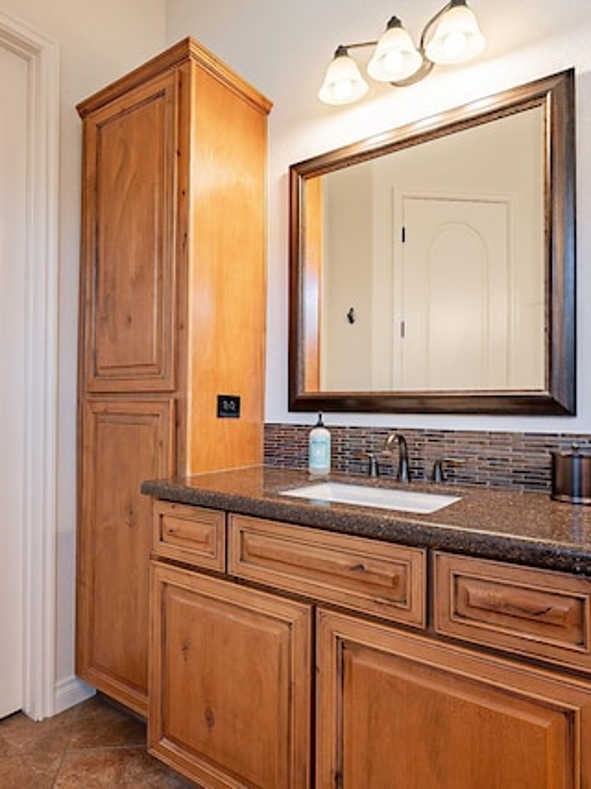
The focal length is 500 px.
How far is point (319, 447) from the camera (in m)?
1.688
